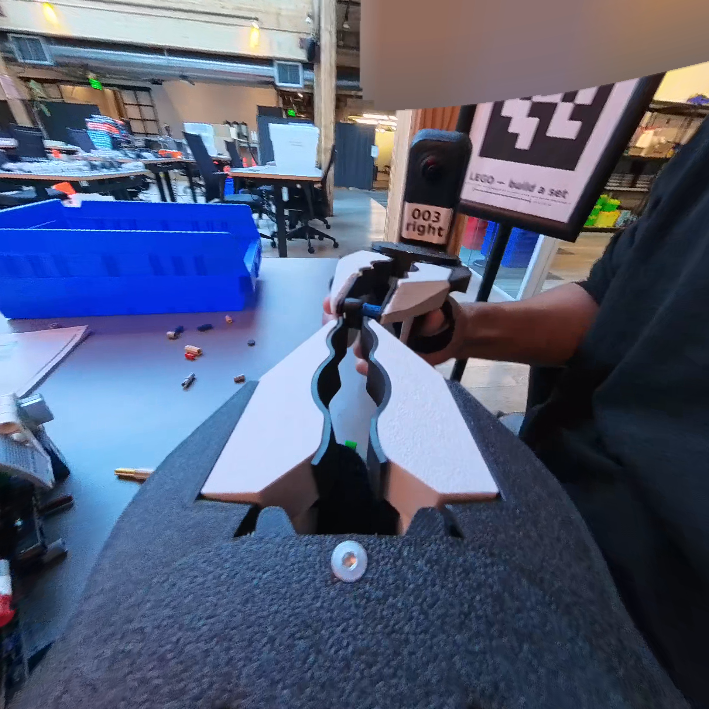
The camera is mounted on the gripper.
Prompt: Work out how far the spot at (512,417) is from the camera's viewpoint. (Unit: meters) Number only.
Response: 0.451

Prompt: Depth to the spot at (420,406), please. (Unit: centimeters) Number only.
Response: 8.7

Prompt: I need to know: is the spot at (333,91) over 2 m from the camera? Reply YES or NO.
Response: YES

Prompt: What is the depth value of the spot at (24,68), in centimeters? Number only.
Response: 490.8

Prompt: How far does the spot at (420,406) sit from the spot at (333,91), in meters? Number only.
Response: 5.444

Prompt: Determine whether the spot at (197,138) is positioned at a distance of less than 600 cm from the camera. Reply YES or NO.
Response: YES

